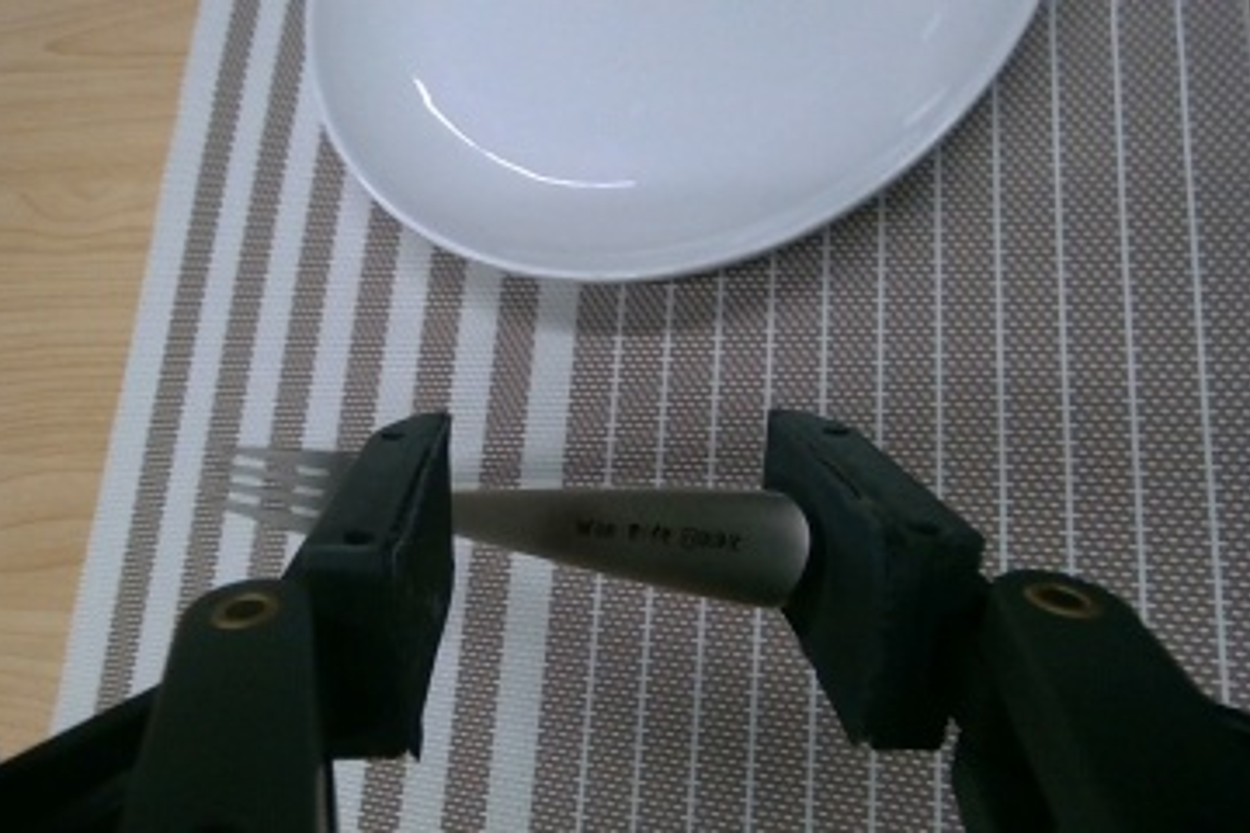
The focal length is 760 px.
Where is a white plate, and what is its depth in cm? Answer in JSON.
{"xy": [605, 140], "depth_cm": 20.9}
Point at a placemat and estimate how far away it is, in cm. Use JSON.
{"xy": [1022, 321], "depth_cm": 17.4}
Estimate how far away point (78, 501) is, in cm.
23.9
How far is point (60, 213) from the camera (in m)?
0.27
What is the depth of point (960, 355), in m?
0.18
